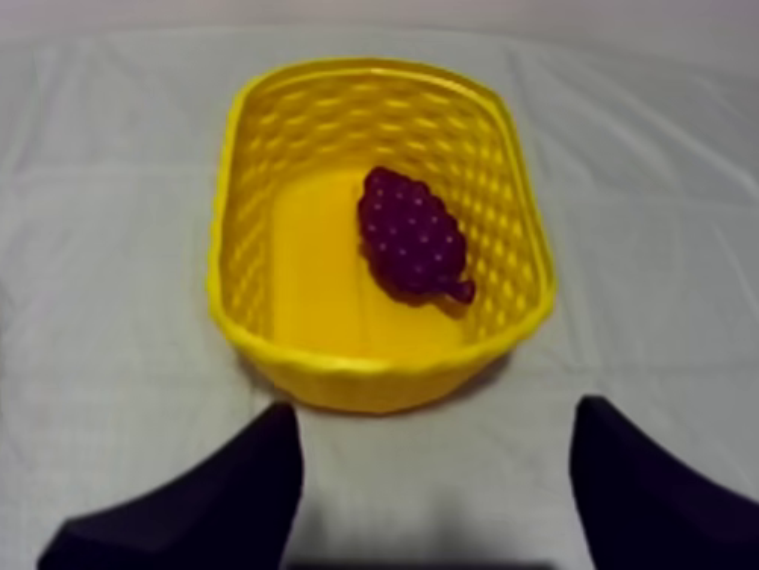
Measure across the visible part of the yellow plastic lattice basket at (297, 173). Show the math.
Physical span ≈ 18.1 cm
Edge pixels: (212, 235), (543, 235)
Span in the image = 543 − 212 = 331 px
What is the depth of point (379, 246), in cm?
37.8
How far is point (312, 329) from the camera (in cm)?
37.7
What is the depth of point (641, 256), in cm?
46.9
